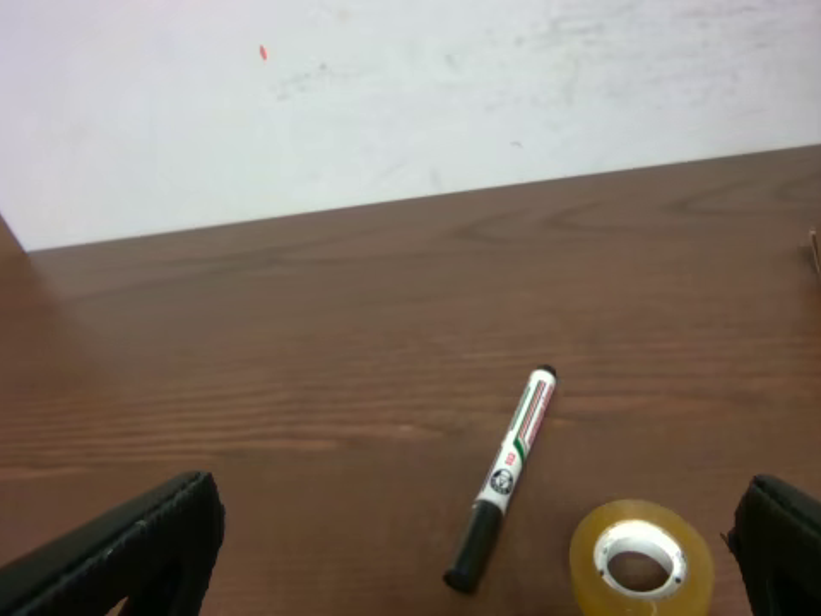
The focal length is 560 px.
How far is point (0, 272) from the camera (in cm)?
61.6
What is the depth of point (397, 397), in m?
0.350
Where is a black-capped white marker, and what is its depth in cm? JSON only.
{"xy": [490, 507], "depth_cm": 25.8}
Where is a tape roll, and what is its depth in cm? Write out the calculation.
Position in the image: (626, 527)
Edge pixels: (570, 557), (710, 557)
Apparent span = 710 - 570 = 140 px
Physical span ≈ 5.4 cm
Depth = focal length · physical span / apparent span = 560 · 5.4 / 140 = 21.6 cm
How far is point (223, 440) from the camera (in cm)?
34.0
